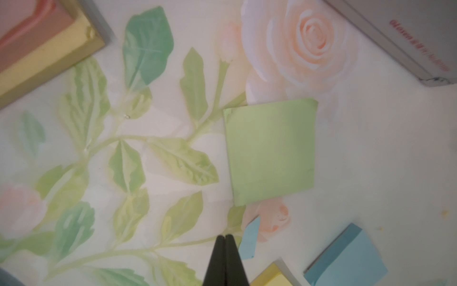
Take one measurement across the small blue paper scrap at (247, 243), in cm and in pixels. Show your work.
Actual size ≈ 3.8 cm
Edges: (245, 259), (251, 221)
Size in the image = √((251 − 245)² + (259 − 221)²) = 38 px
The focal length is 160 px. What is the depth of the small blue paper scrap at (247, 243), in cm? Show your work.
Distance from the camera = focal length × actual size / size in the image = 160 × 3.8 / 38 = 16.0 cm
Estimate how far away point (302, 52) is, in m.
0.14
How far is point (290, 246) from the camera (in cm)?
17.0
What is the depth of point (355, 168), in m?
0.17
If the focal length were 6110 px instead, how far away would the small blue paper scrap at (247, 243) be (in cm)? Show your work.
Distance from the camera = focal length × actual size / size in the image = 6110 × 3.8 / 38 = 611.0 cm
